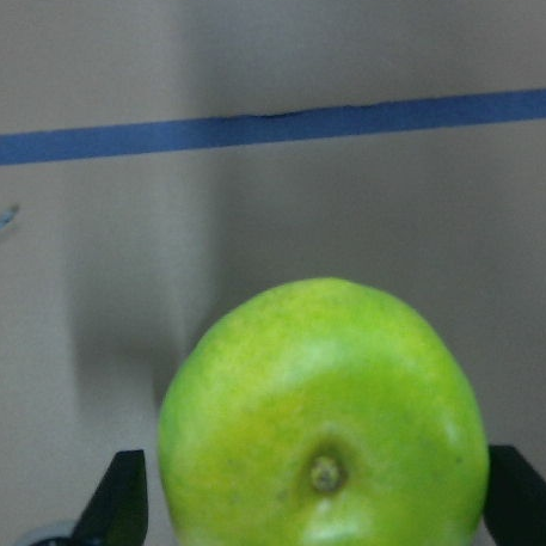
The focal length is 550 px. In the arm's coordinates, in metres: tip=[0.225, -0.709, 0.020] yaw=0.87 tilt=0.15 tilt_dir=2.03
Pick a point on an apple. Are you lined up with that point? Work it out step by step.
Apple: pixel (319, 415)
Where the gripper would land: (311, 460)
Error right in the image ≈ -0.002 m
Error up in the image ≈ 0.022 m
Image right, in the arm's axes = (cos(yaw), sin(yaw)) = (cos(0.87), sin(0.87)) = (0.645, 0.764)
Image up, in the arm's axes = (-sin(yaw), cos(yaw)) = (-0.764, 0.645)
Move = error right × image right + error up × image up = -0.002 × (0.645, 0.764) + 0.022 × (-0.764, 0.645) = (-0.018, 0.013) m
Goal = tip + move = (0.225, -0.709) + (-0.018, 0.013) = (0.207, -0.696) m
Length of the move = √((-0.018)² + 0.013²) = 0.022 m
Lined up (within 0.02 m)? 0.022 ≥ 0.02, so no
